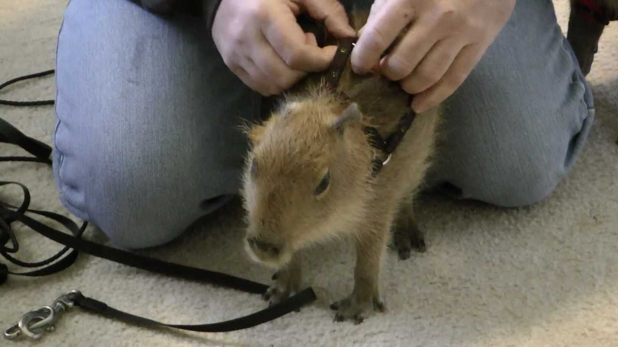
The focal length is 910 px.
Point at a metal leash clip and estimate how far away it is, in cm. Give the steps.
Location: (41, 318)
Edge pixels: (7, 339), (81, 293)
Size in pixels = sqrt((81 - 7)^2 + (339 - 293)^2) = 87 px
Physical size: about 8.0 cm
Distance from the camera = focal length * physical size / size in pixels = 910 * 8.0 / 87 = 83.7 cm
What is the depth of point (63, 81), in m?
0.926
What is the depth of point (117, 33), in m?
0.898
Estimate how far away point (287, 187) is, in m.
0.673
